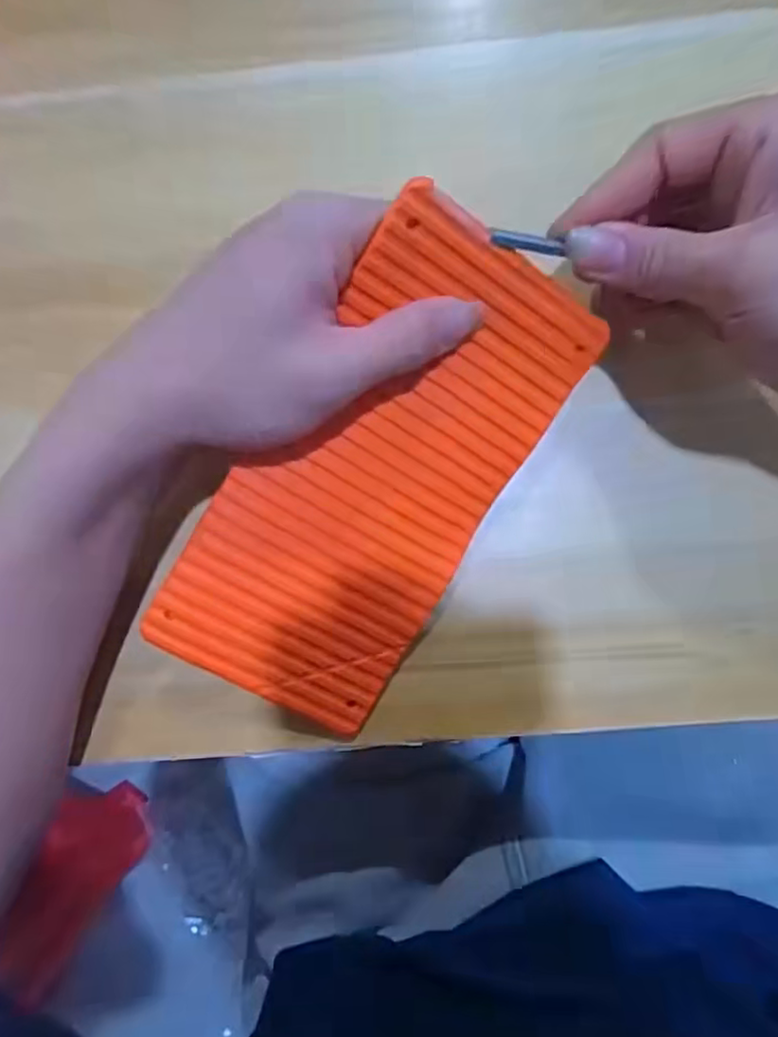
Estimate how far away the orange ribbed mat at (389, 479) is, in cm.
24.0
